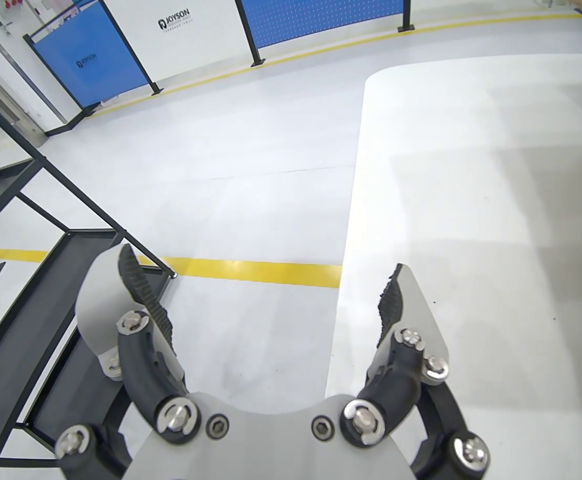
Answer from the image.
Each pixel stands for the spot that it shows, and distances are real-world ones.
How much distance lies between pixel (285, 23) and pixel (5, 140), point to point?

442.8 cm.

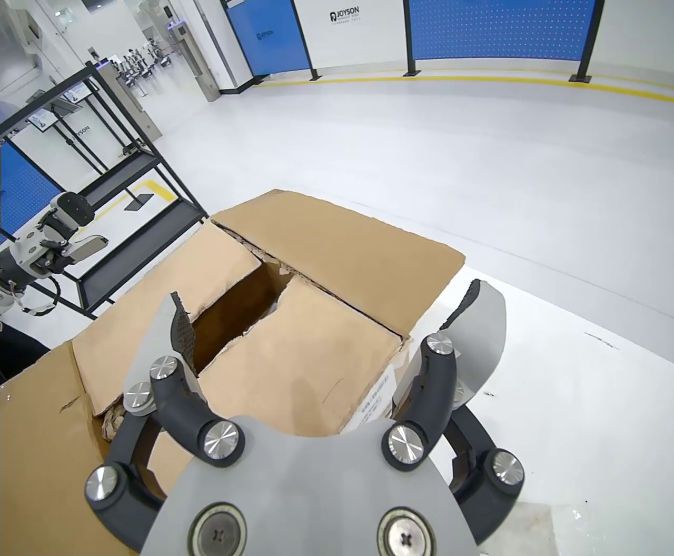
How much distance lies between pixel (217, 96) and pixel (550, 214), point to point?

480.4 cm.

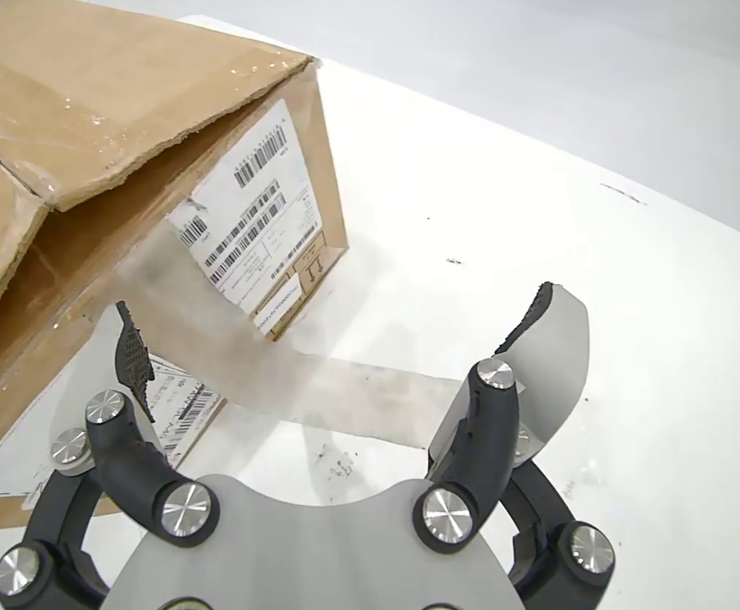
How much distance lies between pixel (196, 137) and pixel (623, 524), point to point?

30.2 cm.

